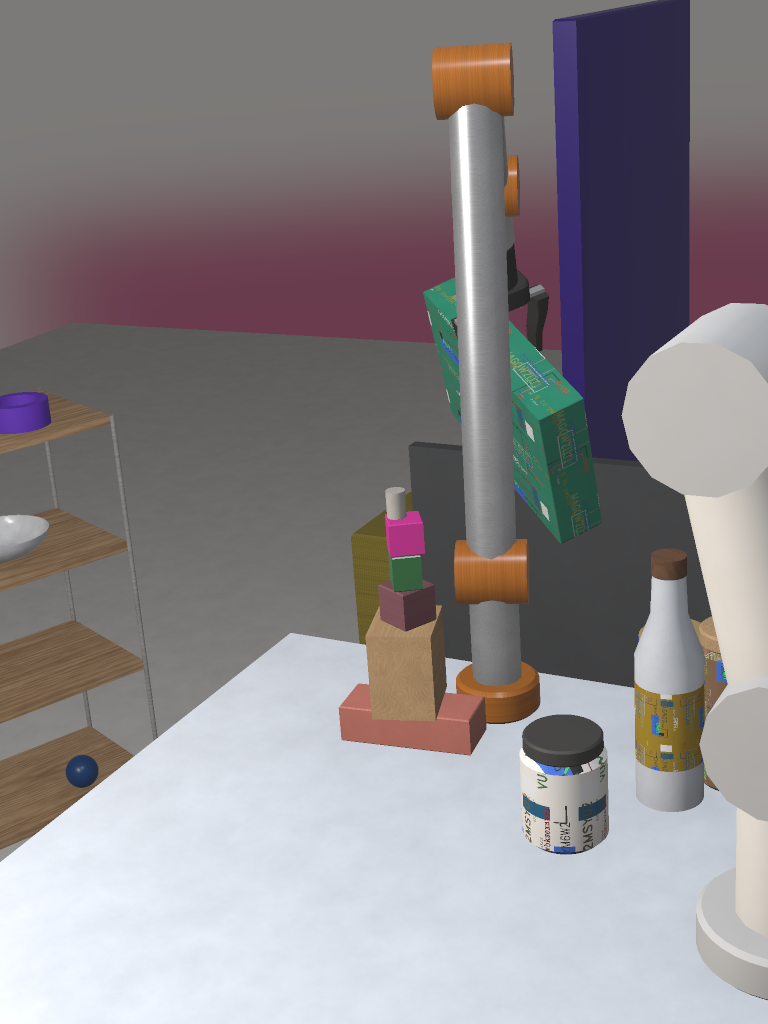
From the camera's point of view, which is nearer: the surface at 524,287 or the cap near 396,503? -> The cap near 396,503
Q: distance between the block near 407,606 and the surface at 559,721? Answer in metres. Roughly is fine. -> Approx. 0.2 m
Which is nearest the camera out of the surface at 470,605 and the surface at 559,721? -> The surface at 559,721
Which one is more distant from the lens: the surface at 445,718 or the surface at 728,681? -> The surface at 445,718
What's the difference between how far the surface at 450,609 is and how far the block near 407,606 is from the camera? Answer in metres. Roughly is fine. -> Approx. 0.6 m
